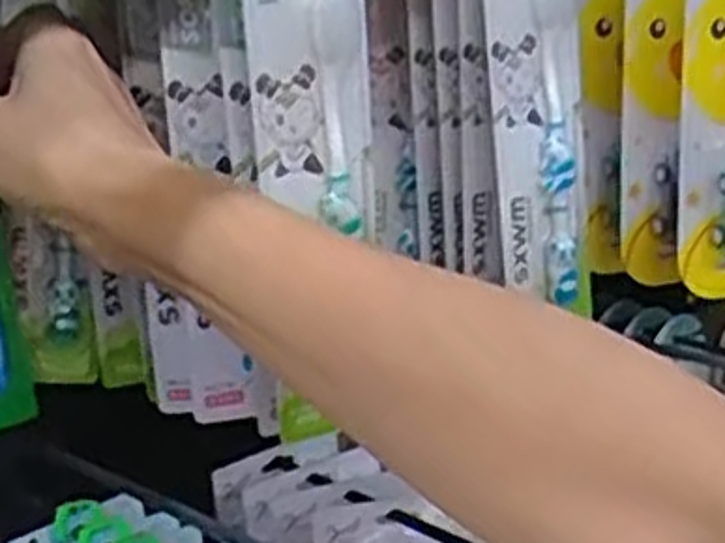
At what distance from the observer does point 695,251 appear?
57.8 cm

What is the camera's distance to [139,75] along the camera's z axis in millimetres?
505

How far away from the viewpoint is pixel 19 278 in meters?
0.59

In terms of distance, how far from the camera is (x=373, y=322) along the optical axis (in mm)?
352

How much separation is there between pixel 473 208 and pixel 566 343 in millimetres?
233

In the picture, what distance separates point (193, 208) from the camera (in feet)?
1.26

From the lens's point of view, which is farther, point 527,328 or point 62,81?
point 62,81

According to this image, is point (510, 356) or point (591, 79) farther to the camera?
point (591, 79)

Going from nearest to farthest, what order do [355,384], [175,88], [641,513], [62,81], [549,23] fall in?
[641,513]
[355,384]
[62,81]
[175,88]
[549,23]

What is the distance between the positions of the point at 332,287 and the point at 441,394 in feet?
0.15

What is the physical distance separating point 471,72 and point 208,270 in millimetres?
207

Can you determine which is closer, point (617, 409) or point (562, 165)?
point (617, 409)

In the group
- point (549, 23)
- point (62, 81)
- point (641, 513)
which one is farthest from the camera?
point (549, 23)

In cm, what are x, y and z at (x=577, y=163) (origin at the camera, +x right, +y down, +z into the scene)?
(9.8, -4.9, 54.0)

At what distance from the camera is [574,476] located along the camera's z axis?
32.1cm

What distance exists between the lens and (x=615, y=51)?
1.985 feet

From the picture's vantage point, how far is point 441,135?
568mm

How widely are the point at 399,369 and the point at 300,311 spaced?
0.04m

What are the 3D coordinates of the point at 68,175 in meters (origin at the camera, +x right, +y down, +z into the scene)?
(-0.094, -0.031, 0.394)

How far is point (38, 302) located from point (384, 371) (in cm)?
29.0

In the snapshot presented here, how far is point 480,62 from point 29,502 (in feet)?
1.14

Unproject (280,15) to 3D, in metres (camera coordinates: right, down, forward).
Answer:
(-0.028, -0.089, 0.430)

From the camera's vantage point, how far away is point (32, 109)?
414 mm
